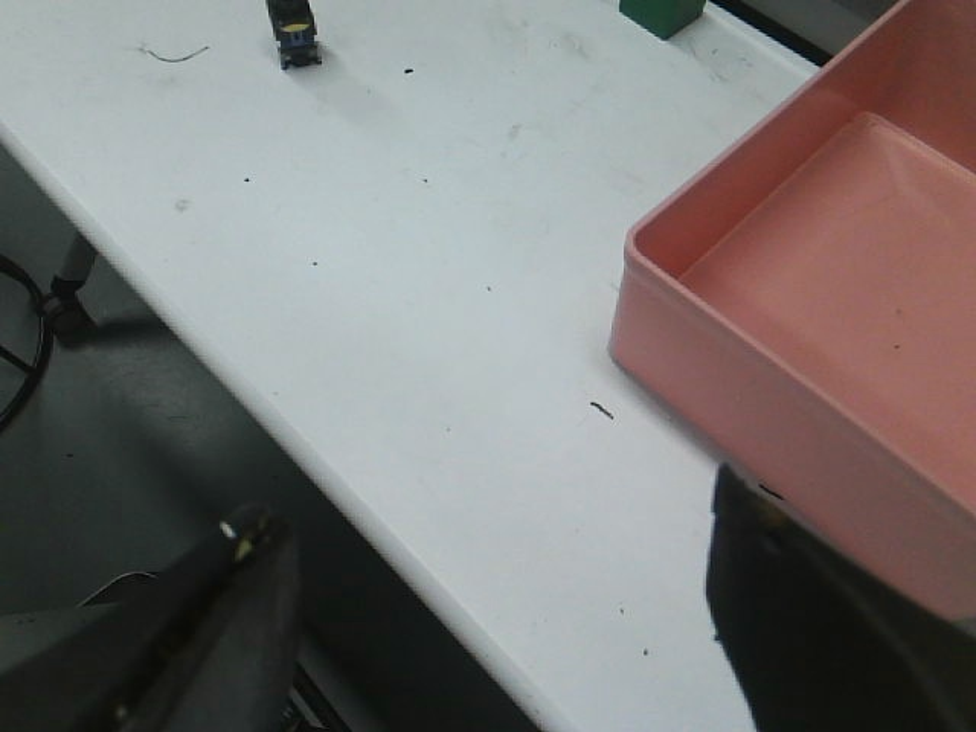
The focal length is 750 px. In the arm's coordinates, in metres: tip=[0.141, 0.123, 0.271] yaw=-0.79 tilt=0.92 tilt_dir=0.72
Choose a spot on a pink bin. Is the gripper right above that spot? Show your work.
Pink bin: pixel (798, 304)
Spot straight below the gripper: (458, 730)
Gap right in the image ~ 0.203 m
Gap up in the image ~ 0.228 m
Image right, in the arm's axes = (cos(yaw), sin(yaw)) = (cos(-0.79), sin(-0.79)) = (0.704, -0.710)
Image up, in the arm's axes = (-sin(yaw), cos(yaw)) = (0.710, 0.704)
Move = gap right * image right + gap up * image up = 0.203 * (0.704, -0.710) + 0.228 * (0.710, 0.704) = (0.305, 0.016) m
New position = tip + move = (0.141, 0.123) + (0.305, 0.016) = (0.446, 0.139) m
Distance to move = sqrt(0.305**2 + 0.016**2) = 0.305 m
Lined up (within 0.02 m)? 0.305 >= 0.02, so no
